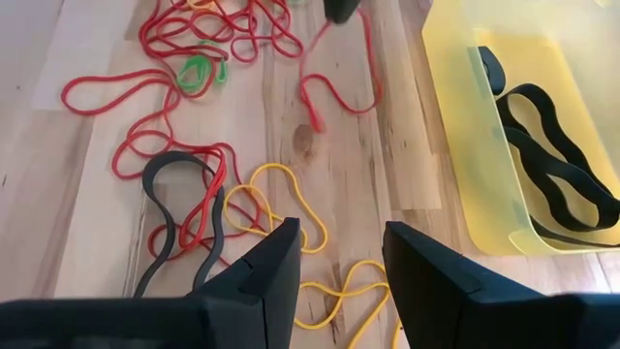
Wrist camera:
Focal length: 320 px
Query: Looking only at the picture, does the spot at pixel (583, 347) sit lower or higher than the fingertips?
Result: lower
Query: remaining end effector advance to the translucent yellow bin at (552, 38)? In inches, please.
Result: about 11.1 in
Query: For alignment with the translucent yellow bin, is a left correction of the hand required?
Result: no
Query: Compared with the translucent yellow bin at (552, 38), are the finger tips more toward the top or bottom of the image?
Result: bottom
